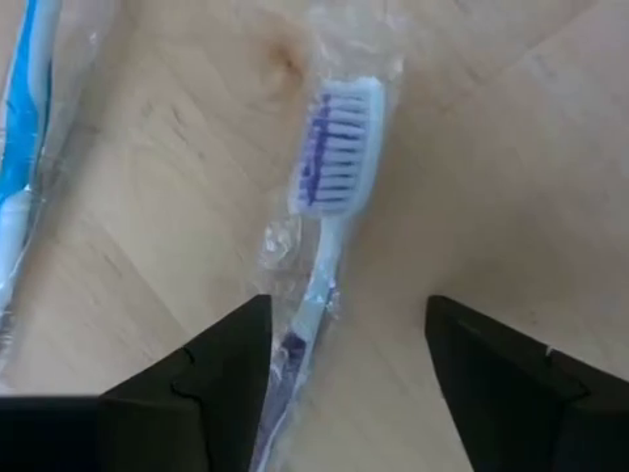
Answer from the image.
Prompt: Please determine how far apart the purple-bristled toothbrush at x=330, y=240 and point x=15, y=109 are. (in centimeters) Reply in plain English.
Response: It's about 8.1 centimetres.

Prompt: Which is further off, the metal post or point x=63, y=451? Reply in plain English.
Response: I can't see the metal post here.

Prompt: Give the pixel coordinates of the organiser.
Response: I don't see the organiser anywhere in the frame.

